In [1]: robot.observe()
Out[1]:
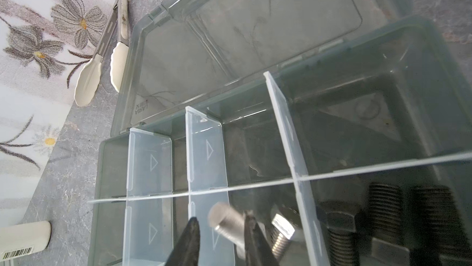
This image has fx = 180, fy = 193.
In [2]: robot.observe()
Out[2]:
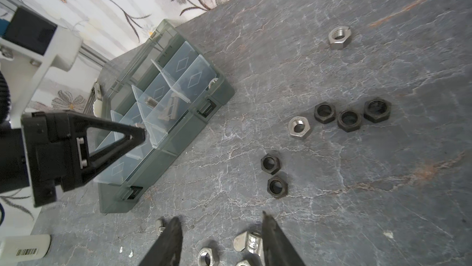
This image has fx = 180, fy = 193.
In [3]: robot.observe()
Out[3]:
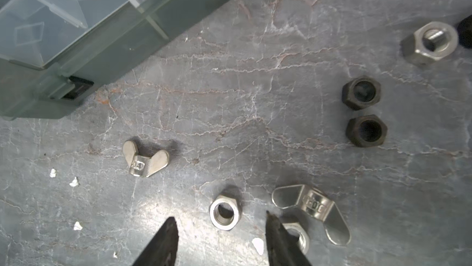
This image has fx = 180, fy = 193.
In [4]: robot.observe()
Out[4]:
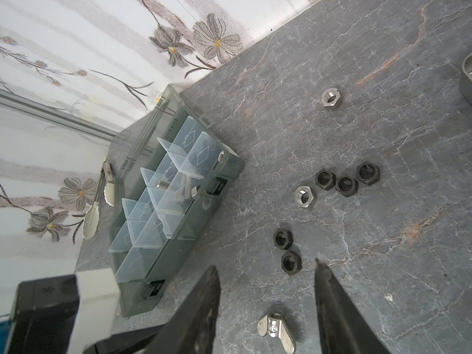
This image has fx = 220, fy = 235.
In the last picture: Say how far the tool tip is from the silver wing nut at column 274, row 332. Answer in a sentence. It measures 7.3 inches.
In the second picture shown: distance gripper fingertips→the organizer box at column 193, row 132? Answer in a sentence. It measures 8.6 inches.
